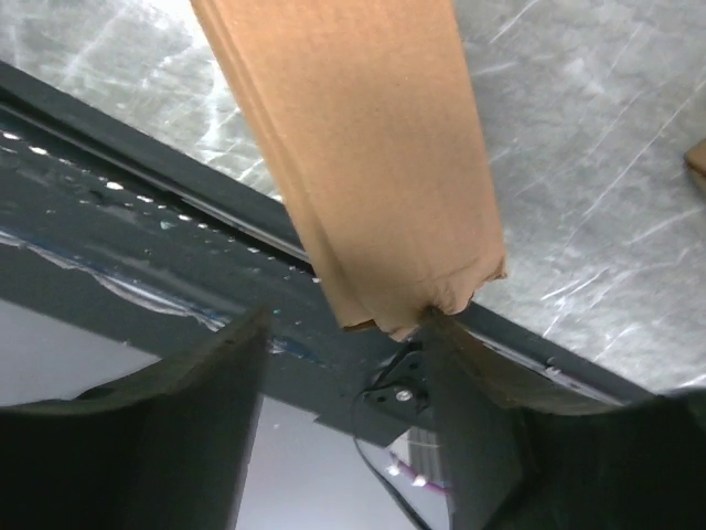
Determine whether the gripper is lined up with the cardboard box near x=354, y=93 to a tolerance of 1.2in. -> No
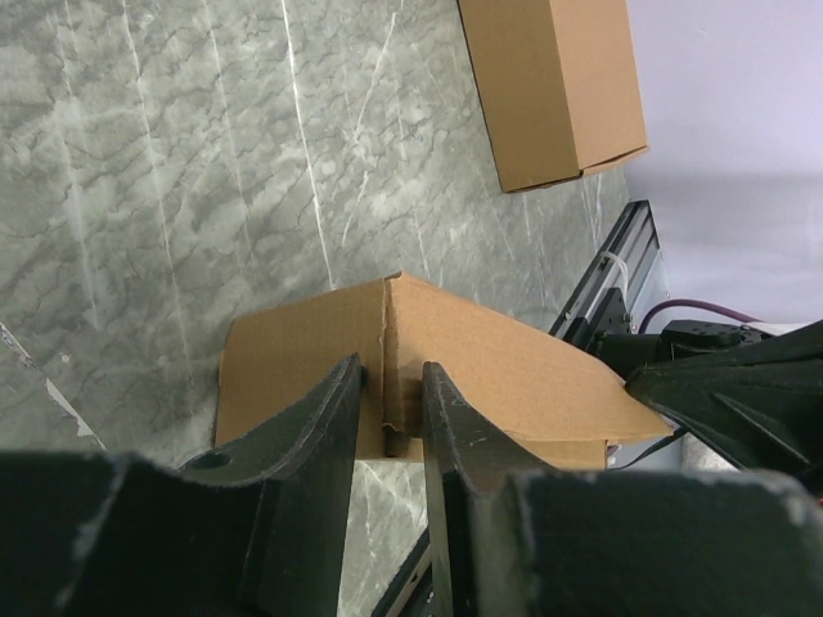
Determine whether the gripper is lined up with the cardboard box near x=553, y=61 to a tolerance of 1.9in. -> No
